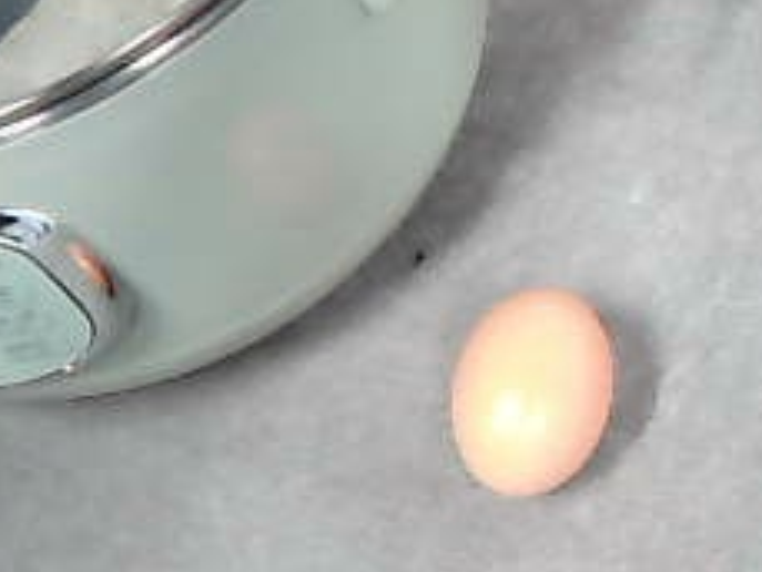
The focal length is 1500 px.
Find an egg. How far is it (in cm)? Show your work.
Pixel: (534, 384)
Edges: (534, 290), (534, 493)
Size in the image = 493 - 290 = 203 px
Physical size ≈ 5.5 cm
Depth = focal length * physical size / size in the image = 1500 * 5.5 / 203 = 40.6 cm
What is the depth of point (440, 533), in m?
0.41
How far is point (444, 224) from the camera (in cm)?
46.2
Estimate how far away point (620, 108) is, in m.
0.47
